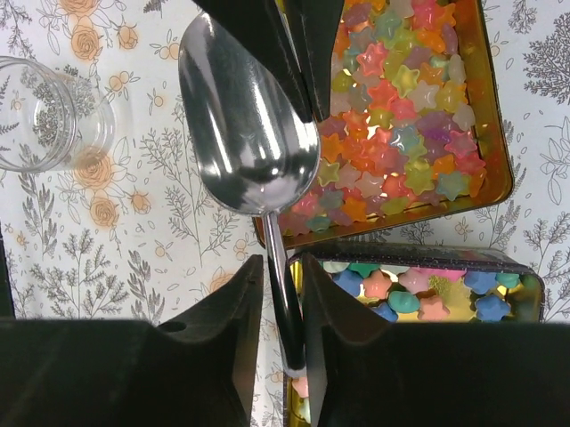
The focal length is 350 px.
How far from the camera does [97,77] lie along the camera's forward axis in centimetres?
30.0

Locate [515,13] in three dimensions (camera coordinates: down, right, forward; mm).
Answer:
(-144, 162, 244)

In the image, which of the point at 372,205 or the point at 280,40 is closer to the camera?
the point at 280,40

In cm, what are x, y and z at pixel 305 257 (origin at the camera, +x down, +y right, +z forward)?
(1.6, 0.8, 13.9)

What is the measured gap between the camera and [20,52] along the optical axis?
0.307m

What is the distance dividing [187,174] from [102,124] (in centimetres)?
8.7

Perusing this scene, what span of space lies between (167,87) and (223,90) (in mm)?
174

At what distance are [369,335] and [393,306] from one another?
22.0cm

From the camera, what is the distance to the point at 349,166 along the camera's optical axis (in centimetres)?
26.7

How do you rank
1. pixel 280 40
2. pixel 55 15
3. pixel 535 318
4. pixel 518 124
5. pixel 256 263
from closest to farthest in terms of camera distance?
pixel 280 40
pixel 256 263
pixel 535 318
pixel 518 124
pixel 55 15

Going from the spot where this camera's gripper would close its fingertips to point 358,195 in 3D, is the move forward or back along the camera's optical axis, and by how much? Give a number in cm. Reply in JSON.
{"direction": "forward", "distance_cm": 12.1}

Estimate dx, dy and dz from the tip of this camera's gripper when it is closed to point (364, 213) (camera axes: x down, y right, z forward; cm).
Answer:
(-2.3, 6.3, 12.2)

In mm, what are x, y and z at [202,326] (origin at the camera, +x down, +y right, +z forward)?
(23, -17, 74)

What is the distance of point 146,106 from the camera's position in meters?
0.297

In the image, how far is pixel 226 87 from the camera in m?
0.143

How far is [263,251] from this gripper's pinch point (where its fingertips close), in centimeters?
15.5

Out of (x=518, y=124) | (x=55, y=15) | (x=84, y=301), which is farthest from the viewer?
(x=84, y=301)

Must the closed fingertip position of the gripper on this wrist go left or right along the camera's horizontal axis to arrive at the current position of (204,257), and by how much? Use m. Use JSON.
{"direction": "left", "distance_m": 0.071}

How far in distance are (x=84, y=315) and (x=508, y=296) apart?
0.381 meters

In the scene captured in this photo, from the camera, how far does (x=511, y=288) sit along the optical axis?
256 millimetres

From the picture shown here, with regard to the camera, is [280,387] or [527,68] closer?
[527,68]

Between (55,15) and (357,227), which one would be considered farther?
(55,15)

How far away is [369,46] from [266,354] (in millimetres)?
269

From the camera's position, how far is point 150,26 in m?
0.285

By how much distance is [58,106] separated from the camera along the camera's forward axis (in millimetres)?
306

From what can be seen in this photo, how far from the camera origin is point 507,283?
0.255 m

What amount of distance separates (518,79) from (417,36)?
8.2 cm
